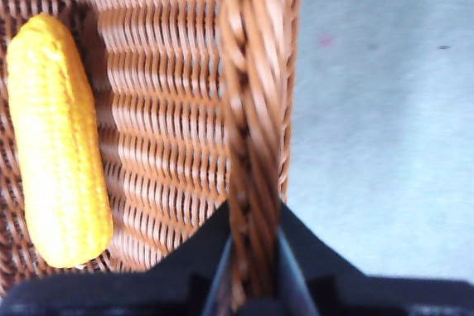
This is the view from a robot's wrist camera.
1. Next: overall length of the yellow corn cob. Roughly is fine. Say it as you would aloud.
thirteen centimetres
2. distance from camera to the yellow corn cob? Roughly is fine. Say it as you would aloud.
nineteen centimetres
3. Roughly how far is the brown wicker basket seen at [186, 98] from the yellow corn cob seen at [57, 139] in the actual scene? Roughly is fine. Say it as you would aloud.
seven centimetres
